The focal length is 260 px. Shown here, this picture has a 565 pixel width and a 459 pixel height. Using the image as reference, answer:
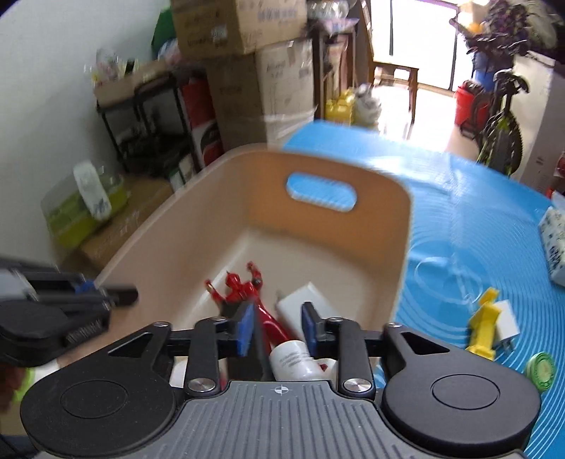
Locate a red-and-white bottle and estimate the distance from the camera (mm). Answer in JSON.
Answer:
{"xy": [295, 362], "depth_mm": 190}

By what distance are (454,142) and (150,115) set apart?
183.3 cm

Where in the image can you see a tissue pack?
(555,240)

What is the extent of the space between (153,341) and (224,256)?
245mm

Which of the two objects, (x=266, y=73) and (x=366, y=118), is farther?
(x=366, y=118)

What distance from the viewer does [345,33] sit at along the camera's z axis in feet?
4.023

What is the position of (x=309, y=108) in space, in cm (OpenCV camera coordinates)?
(13.0, -63.7, 107.4)

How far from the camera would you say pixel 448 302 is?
0.261m

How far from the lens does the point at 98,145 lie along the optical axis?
87.5cm

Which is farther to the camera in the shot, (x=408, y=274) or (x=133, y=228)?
(x=133, y=228)

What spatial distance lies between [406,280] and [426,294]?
0.030 meters

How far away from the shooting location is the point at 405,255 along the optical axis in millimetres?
164

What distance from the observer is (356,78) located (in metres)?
1.578

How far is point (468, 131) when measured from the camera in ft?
2.546

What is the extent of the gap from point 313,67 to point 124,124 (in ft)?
2.920

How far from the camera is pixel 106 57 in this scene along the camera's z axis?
0.590m

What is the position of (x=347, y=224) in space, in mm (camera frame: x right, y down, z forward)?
(75, -28, 291)

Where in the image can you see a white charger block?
(300, 300)

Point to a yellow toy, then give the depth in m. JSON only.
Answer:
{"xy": [484, 324], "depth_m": 0.206}

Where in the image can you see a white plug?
(507, 326)

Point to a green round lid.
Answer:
(540,370)

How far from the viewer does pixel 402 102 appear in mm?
1845

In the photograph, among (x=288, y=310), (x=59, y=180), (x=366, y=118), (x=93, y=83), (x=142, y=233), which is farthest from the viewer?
(x=366, y=118)
